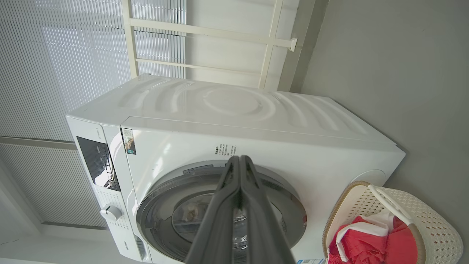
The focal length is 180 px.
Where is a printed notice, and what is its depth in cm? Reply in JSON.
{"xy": [225, 149], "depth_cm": 41.1}
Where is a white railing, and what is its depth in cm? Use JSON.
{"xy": [269, 40], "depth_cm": 103.8}
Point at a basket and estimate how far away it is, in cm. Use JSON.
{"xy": [365, 198], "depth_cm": 47.0}
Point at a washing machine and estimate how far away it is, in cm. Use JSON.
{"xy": [160, 131], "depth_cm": 38.8}
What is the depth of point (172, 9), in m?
1.04
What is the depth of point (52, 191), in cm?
166.6
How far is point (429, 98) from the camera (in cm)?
39.4
